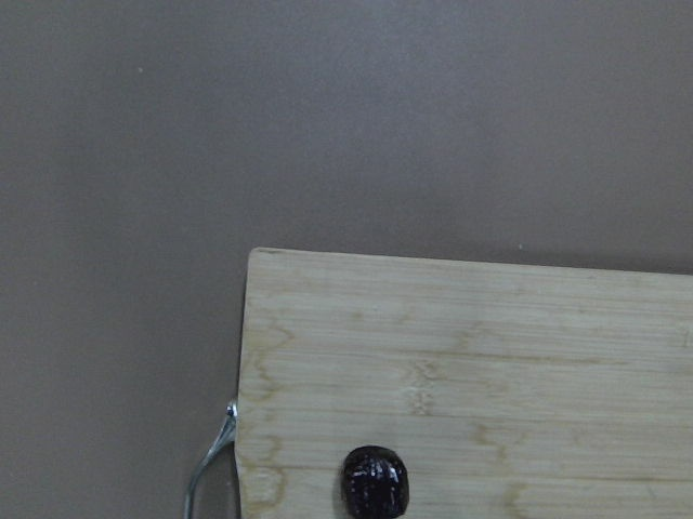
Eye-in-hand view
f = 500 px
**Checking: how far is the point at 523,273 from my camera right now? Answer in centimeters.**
Approximately 21 centimetres.

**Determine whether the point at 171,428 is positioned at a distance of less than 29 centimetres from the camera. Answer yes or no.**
Yes.

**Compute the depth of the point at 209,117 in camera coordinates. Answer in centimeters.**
Approximately 22 centimetres.

